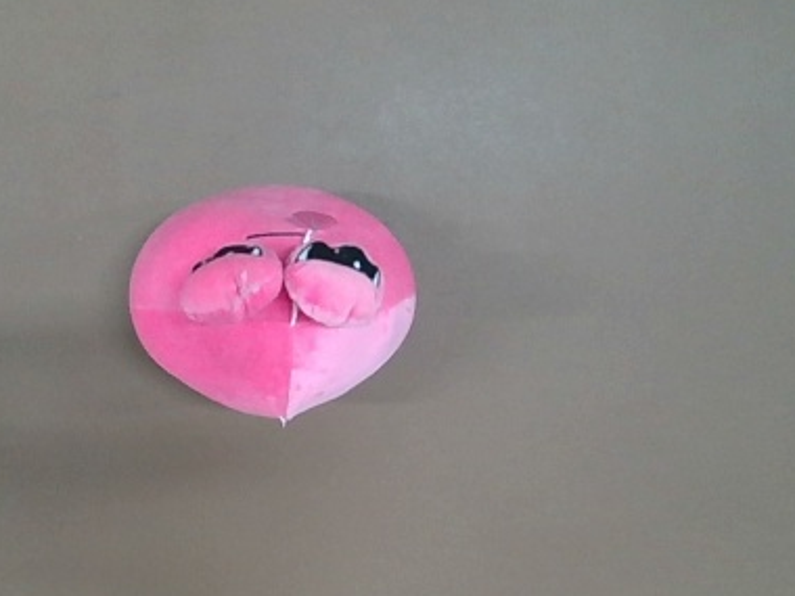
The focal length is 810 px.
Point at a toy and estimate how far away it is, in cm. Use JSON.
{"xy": [273, 291], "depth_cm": 43.3}
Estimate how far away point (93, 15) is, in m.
0.582
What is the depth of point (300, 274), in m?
0.438
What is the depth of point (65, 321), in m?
0.622
